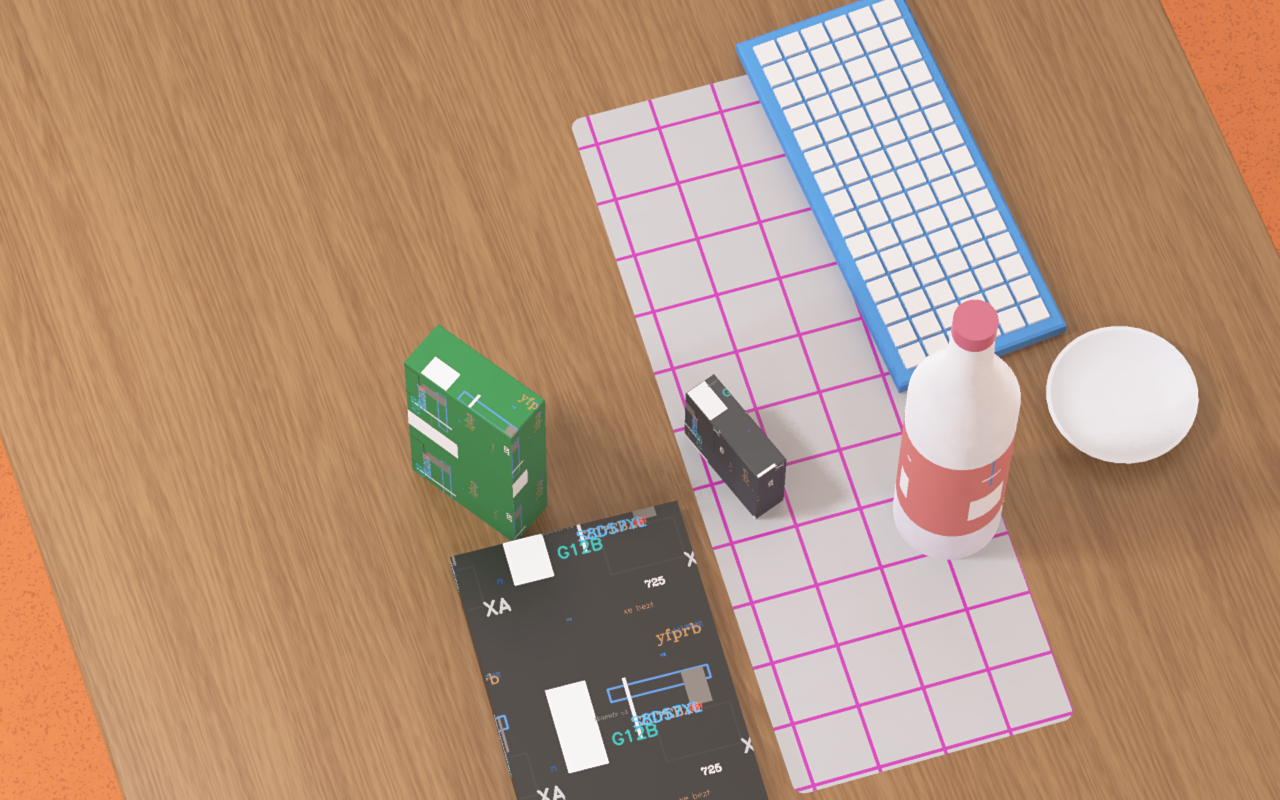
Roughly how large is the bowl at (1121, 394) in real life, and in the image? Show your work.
Real size ≈ 10.6 cm
Edges: (1047, 394), (1197, 394)
Size in pixels = 1197 - 1047 = 150 px
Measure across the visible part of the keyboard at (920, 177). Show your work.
Real size ≈ 13.2 cm
Edges: (819, 226), (979, 150)
Size in pixels = sqrt((979 - 819)^2 + (226 - 150)^2) = 177 px
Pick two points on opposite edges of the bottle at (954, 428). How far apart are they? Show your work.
Real size ≈ 7.4 cm
Edges: (904, 422), (1014, 436)
Size in pixels = sqrt((1014 - 904)^2 + (436 - 422)^2) = 111 px
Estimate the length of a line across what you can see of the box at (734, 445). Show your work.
Real size ≈ 10.4 cm
Edges: (688, 391), (781, 501)
Size in pixels = sqrt((781 - 688)^2 + (501 - 391)^2) = 144 px
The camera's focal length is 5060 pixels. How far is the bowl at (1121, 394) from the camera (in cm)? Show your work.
Depth = focal length * real size / size in pixels = 5060 * 10.6 / 150 = 357.6 cm
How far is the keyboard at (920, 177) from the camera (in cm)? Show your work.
Depth = focal length * real size / size in pixels = 5060 * 13.2 / 177 = 377.4 cm
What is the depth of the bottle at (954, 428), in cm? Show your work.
Depth = focal length * real size / size in pixels = 5060 * 7.4 / 111 = 337.3 cm
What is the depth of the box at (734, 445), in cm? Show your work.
Depth = focal length * real size / size in pixels = 5060 * 10.4 / 144 = 365.4 cm
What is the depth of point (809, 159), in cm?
366.1
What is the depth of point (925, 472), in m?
3.431
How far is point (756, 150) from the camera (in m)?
3.683
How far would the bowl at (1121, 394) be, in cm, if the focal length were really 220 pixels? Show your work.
Depth = focal length * real size / size in pixels = 220 * 10.6 / 150 = 15.5 cm
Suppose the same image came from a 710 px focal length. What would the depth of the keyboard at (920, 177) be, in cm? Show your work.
Depth = focal length * real size / size in pixels = 710 * 13.2 / 177 = 52.9 cm
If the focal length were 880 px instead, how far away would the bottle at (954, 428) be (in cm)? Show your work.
Depth = focal length * real size / size in pixels = 880 * 7.4 / 111 = 58.7 cm
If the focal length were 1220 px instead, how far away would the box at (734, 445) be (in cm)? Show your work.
Depth = focal length * real size / size in pixels = 1220 * 10.4 / 144 = 88.1 cm
